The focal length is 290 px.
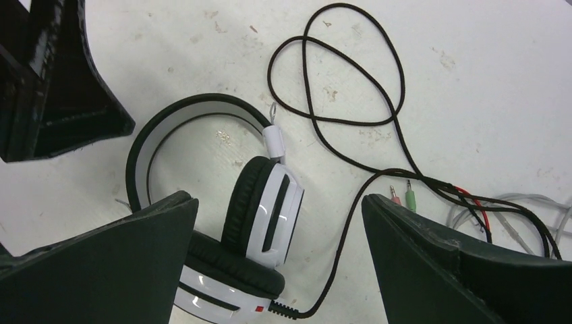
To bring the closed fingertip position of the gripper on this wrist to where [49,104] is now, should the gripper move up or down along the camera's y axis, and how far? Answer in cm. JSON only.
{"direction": "up", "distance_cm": 5.0}

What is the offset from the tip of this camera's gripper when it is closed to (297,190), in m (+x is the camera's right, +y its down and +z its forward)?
(0.014, 0.005, 0.088)

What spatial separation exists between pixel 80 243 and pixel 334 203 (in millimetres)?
267

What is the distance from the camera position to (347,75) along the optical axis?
353mm

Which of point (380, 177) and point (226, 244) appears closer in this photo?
point (226, 244)

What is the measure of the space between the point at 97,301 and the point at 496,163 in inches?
16.01

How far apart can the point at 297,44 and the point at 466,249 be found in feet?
1.080

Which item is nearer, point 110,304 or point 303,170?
point 110,304

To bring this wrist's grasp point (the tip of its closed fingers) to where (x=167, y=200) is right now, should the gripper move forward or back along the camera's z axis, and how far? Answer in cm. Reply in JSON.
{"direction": "back", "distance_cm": 2.4}

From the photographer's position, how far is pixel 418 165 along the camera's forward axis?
336 mm

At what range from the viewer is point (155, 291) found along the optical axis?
0.342 feet

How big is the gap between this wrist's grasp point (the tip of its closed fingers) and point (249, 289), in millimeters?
92

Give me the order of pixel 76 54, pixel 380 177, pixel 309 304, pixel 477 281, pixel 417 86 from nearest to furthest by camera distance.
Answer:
pixel 477 281 → pixel 76 54 → pixel 309 304 → pixel 380 177 → pixel 417 86

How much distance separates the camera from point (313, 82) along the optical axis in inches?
13.65

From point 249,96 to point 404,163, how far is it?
0.193 meters

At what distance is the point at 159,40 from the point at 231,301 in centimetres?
29.8

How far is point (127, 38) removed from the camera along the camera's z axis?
339mm

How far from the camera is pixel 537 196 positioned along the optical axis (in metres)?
0.337

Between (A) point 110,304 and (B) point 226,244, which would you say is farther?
(B) point 226,244

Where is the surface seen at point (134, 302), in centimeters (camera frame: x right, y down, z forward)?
(-4.6, 4.4, 9.0)

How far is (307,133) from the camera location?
33.3 cm

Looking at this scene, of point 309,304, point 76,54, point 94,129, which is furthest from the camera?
point 309,304

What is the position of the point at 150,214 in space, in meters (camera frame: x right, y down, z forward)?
(-0.049, 0.019, 0.107)

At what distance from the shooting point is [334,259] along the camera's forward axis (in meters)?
0.305

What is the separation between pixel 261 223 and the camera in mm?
213

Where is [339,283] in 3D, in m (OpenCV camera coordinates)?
(0.057, 0.126, 0.301)

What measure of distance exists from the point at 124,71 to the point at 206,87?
0.094 metres
